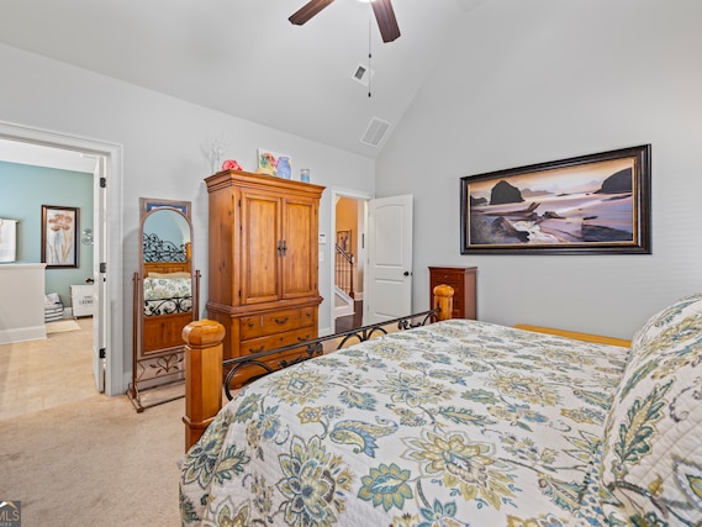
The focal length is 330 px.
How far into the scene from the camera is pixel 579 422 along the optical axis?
0.88 m

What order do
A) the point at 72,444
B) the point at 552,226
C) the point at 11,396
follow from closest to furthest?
1. the point at 72,444
2. the point at 11,396
3. the point at 552,226

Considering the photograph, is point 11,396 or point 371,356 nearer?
point 371,356

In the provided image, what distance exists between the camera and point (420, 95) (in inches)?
173

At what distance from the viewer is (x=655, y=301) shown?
298 cm

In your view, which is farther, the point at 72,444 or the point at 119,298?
the point at 119,298

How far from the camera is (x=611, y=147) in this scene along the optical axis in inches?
124

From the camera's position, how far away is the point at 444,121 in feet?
13.9

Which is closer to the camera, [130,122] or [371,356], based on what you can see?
[371,356]

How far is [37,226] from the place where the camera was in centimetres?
526

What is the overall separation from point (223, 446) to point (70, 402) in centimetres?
257

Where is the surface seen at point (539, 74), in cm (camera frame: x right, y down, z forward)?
(196, -197, 353)

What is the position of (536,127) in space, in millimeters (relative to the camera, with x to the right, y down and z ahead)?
(1944, -1435, 3568)

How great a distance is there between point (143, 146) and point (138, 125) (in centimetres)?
18

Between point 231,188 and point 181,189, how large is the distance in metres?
0.61

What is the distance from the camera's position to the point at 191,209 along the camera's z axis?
314 centimetres

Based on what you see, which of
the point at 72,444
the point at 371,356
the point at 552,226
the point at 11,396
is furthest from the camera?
the point at 552,226

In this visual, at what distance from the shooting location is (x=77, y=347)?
402cm

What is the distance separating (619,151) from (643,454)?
347 cm

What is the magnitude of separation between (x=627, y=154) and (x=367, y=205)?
9.87 feet

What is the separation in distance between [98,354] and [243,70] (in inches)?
115

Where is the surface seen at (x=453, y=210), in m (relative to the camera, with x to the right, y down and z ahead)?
(1.28, -0.67, 4.21)

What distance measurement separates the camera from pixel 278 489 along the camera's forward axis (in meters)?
0.79
